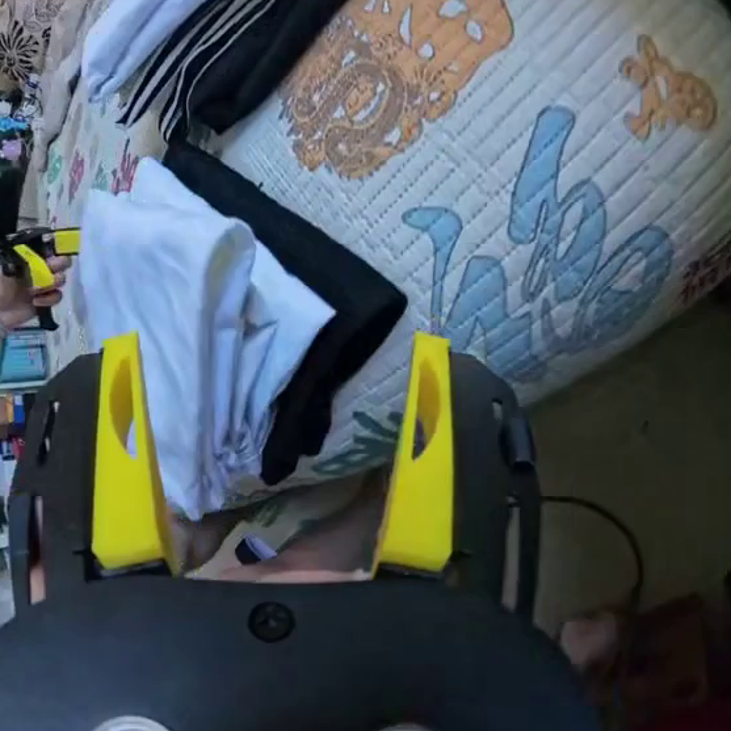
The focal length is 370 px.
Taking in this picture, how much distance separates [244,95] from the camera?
0.271 meters

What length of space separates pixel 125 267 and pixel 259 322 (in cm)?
10.5

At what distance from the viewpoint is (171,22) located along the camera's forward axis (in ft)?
0.690

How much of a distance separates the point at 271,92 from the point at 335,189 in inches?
5.42

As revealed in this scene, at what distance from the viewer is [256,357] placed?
0.221 m

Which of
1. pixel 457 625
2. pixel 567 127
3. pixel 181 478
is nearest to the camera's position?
pixel 457 625

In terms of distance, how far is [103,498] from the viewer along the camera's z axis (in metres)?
0.058

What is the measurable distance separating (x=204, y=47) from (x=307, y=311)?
287 mm

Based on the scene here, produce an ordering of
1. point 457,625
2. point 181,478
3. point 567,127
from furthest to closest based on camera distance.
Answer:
point 181,478 → point 567,127 → point 457,625

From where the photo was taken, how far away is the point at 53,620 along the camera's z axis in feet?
0.114

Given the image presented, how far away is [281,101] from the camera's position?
273mm

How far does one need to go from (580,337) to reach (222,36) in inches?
15.35

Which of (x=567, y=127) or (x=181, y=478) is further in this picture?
(x=181, y=478)

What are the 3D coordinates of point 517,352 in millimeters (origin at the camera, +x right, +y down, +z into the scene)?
(101, -7, 239)

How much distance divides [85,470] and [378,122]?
0.264m

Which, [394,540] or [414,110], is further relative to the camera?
[414,110]

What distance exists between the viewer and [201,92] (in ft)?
0.867

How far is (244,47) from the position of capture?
0.243 metres

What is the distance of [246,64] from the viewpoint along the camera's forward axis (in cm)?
25.3

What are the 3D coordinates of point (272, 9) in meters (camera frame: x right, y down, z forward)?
(-0.062, -0.318, 0.228)

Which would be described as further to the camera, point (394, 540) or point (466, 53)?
point (466, 53)

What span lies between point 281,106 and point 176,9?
142 mm

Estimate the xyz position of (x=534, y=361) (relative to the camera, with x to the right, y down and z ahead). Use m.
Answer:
(0.118, -0.001, 0.248)
